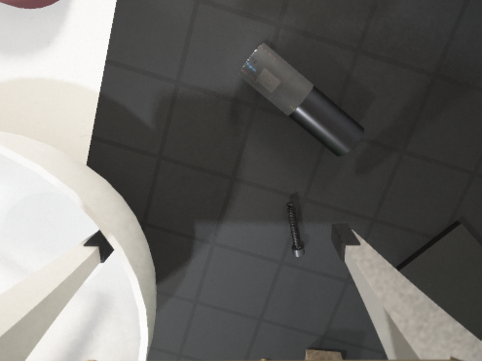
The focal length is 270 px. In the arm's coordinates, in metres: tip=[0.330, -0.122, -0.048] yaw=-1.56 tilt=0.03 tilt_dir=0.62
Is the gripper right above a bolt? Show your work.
Bolt: pixel (294, 231)
Spot straight below the gripper: (232, 207)
Error right in the picture ≈ 0.039 m
Error up in the picture ≈ -0.012 m
Picture right, in the arm's axes = (cos(yaw), sin(yaw)) = (cos(-1.56), sin(-1.56)) = (0.011, -1.000)
Picture up, in the arm's axes = (-sin(yaw), cos(yaw)) = (1.000, 0.011)
Move = error right · picture right + error up · picture up = 0.039 · (0.011, -1.000) + (-0.012) · (1.000, 0.011) = (-0.012, -0.039) m
New position = tip + move = (0.330, -0.122) + (-0.012, -0.039) = (0.318, -0.161) m
Length of the move = √((-0.012)² + (-0.039)²) = 0.041 m
Lined up (within 0.02 m)? 0.041 ≥ 0.02, so no
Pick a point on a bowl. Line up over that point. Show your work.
Bowl: pixel (54, 227)
Spot straight below the gripper: (232, 207)
Error right in the picture ≈ -0.111 m
Error up in the picture ≈ -0.011 m
Picture right, in the arm's axes = (cos(yaw), sin(yaw)) = (cos(-1.56), sin(-1.56)) = (0.011, -1.000)
Picture up, in the arm's axes = (-sin(yaw), cos(yaw)) = (1.000, 0.011)
Move = error right · picture right + error up · picture up = -0.111 · (0.011, -1.000) + (-0.011) · (1.000, 0.011) = (-0.012, 0.111) m
New position = tip + move = (0.330, -0.122) + (-0.012, 0.111) = (0.318, -0.011) m
Length of the move = √((-0.012)² + 0.111²) = 0.112 m
Lined up already (within 0.02 m)? 0.112 ≥ 0.02, so no
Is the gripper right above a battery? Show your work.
Battery: pixel (301, 100)
Spot straight below the gripper: (232, 207)
Error right in the picture ≈ 0.038 m
Error up in the picture ≈ 0.068 m
Picture right, in the arm's axes = (cos(yaw), sin(yaw)) = (cos(-1.56), sin(-1.56)) = (0.011, -1.000)
Picture up, in the arm's axes = (-sin(yaw), cos(yaw)) = (1.000, 0.011)
Move = error right · picture right + error up · picture up = 0.038 · (0.011, -1.000) + 0.068 · (1.000, 0.011) = (0.068, -0.037) m
New position = tip + move = (0.330, -0.122) + (0.068, -0.037) = (0.398, -0.159) m
Length of the move = √(0.068² + (-0.037)²) = 0.077 m
Lined up (within 0.02 m)? 0.077 ≥ 0.02, so no
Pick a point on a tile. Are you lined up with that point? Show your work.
Tile: pixel (463, 279)
Spot straight below the gripper: (232, 207)
Error right in the picture ≈ 0.148 m
Error up in the picture ≈ -0.047 m
Picture right, in the arm's axes = (cos(yaw), sin(yaw)) = (cos(-1.56), sin(-1.56)) = (0.011, -1.000)
Picture up, in the arm's axes = (-sin(yaw), cos(yaw)) = (1.000, 0.011)
Move = error right · picture right + error up · picture up = 0.148 · (0.011, -1.000) + (-0.047) · (1.000, 0.011) = (-0.045, -0.149) m
New position = tip + move = (0.330, -0.122) + (-0.045, -0.149) = (0.285, -0.271) m
Length of the move = √((-0.045)² + (-0.149)²) = 0.156 m
Lined up (within 0.02 m)? 0.156 ≥ 0.02, so no
